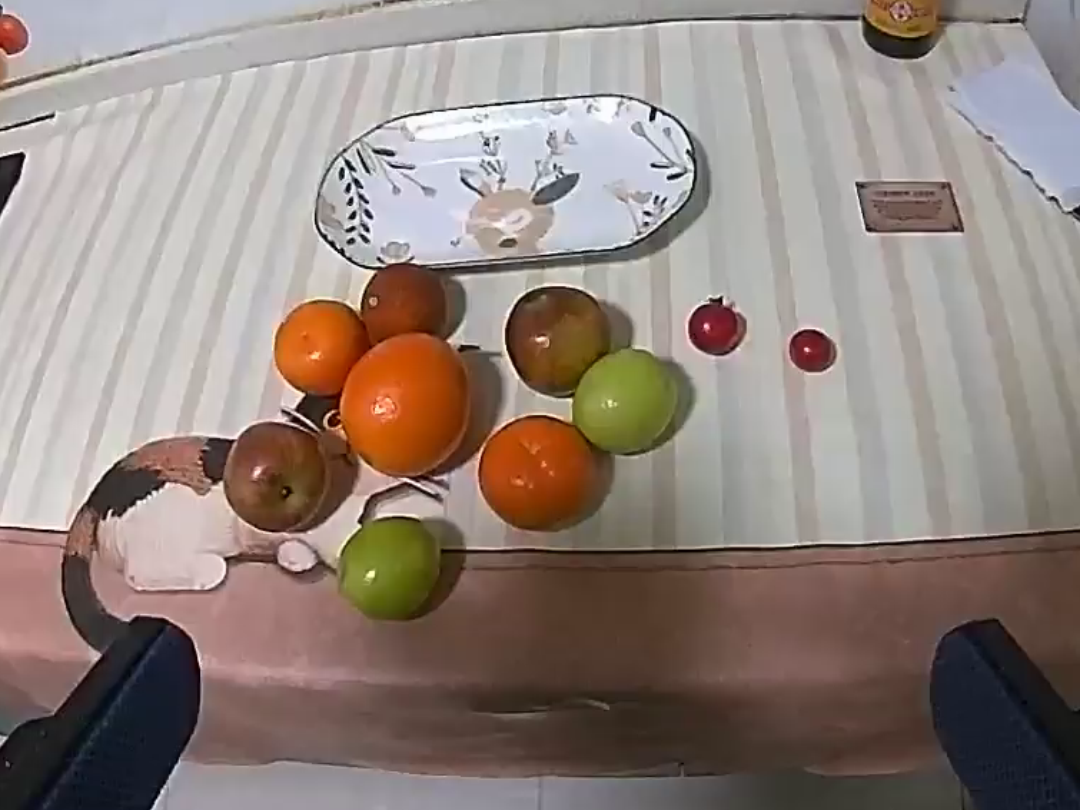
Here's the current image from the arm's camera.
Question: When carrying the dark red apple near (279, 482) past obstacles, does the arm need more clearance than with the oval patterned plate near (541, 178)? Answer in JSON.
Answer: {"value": "no"}

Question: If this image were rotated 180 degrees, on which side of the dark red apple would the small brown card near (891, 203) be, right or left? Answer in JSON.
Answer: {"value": "left"}

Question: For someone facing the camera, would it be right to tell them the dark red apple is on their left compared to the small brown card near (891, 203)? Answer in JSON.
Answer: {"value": "no"}

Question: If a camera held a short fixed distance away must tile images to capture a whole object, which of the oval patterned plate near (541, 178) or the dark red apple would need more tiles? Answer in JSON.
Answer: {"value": "the oval patterned plate"}

